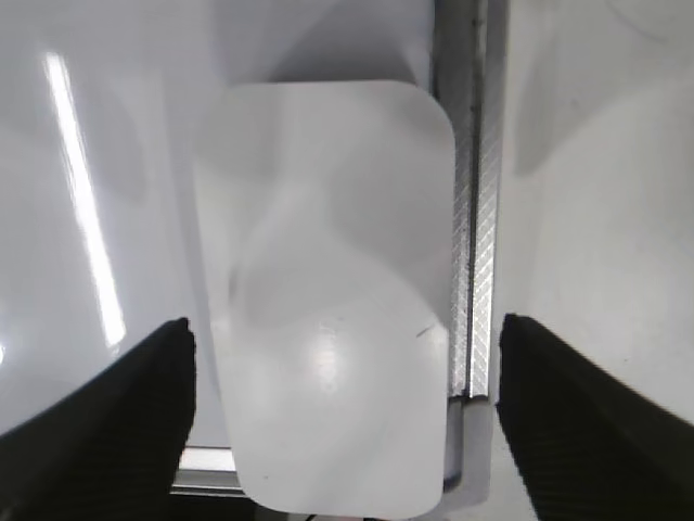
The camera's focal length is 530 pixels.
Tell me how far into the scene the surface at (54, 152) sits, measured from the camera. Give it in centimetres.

approx. 15.6 centimetres

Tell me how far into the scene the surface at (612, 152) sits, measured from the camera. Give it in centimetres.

approx. 14.8 centimetres

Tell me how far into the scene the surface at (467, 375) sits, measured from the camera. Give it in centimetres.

approx. 16.6 centimetres

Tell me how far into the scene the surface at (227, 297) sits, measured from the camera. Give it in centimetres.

approx. 13.3 centimetres

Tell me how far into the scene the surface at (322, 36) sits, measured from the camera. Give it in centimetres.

approx. 13.8 centimetres

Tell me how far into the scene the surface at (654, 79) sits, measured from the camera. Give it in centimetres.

approx. 14.0 centimetres

